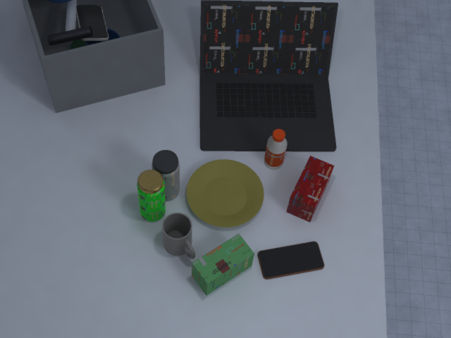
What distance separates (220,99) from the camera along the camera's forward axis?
6.438 ft

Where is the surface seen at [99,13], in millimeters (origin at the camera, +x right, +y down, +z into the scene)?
(-336, -414, 1959)

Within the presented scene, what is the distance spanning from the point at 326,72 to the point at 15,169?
85.7 cm

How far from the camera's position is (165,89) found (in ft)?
6.516

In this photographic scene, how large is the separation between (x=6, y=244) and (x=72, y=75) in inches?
17.37

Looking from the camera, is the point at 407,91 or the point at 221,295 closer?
the point at 221,295

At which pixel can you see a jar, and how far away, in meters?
(168, 172), 1.693 meters

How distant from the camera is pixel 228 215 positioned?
1.795 meters

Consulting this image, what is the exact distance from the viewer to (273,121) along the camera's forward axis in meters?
1.935

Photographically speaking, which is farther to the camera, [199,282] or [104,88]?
[104,88]

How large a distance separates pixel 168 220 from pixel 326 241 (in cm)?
38.6

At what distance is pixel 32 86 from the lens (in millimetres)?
1969

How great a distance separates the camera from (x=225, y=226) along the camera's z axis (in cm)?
176.1

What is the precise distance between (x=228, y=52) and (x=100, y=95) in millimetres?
357

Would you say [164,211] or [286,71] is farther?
[286,71]

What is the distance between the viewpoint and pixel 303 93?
6.513ft

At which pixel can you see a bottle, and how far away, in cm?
(275, 150), 179.5 cm

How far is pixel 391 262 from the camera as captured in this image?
109.84 inches

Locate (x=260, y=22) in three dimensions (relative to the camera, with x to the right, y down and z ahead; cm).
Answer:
(9.0, -37.9, 191.3)
